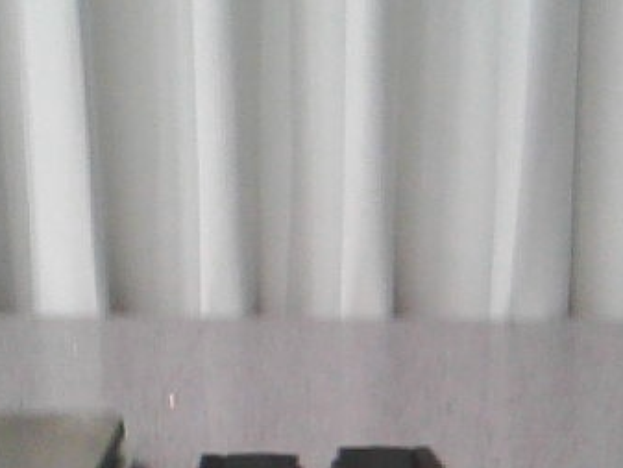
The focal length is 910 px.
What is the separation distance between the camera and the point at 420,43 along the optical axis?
2.586ft

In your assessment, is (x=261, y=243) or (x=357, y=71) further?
(x=261, y=243)

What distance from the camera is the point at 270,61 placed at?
802 millimetres

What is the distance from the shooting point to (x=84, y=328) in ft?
2.63

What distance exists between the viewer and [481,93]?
31.12 inches

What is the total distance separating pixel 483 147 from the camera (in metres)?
0.80

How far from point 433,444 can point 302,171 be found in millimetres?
329

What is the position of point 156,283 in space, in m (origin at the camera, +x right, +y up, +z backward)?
(-0.146, -0.047, -0.853)

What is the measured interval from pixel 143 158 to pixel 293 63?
162 millimetres

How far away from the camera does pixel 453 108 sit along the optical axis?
2.614ft

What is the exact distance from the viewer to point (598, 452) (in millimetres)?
551

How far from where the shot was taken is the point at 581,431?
22.88 inches

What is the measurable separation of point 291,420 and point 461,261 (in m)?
0.29

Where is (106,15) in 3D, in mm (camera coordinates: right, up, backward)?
(-179, 190, -801)

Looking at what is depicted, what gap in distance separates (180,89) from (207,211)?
0.11 metres

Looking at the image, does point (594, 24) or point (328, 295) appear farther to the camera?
point (328, 295)

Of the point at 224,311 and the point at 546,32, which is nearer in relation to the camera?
the point at 546,32

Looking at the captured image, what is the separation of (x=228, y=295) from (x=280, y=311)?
5.2 cm

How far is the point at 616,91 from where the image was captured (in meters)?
0.78

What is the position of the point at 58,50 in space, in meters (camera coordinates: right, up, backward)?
(-0.219, 0.157, -0.791)

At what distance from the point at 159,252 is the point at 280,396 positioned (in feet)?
0.84
